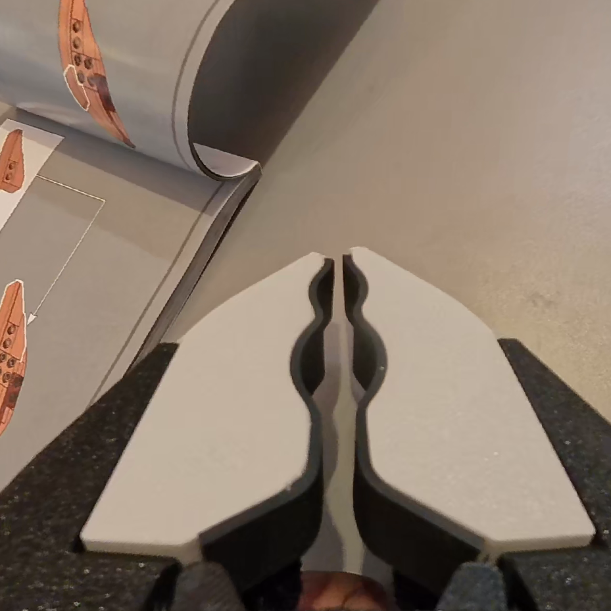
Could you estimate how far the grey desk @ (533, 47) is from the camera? 189 millimeters, roughly.
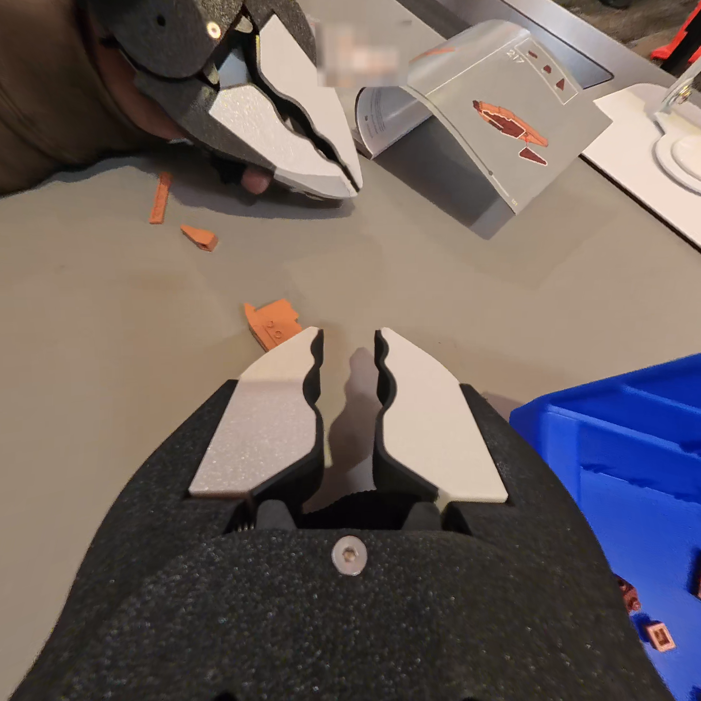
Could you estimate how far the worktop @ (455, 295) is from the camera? 198 millimeters, roughly.
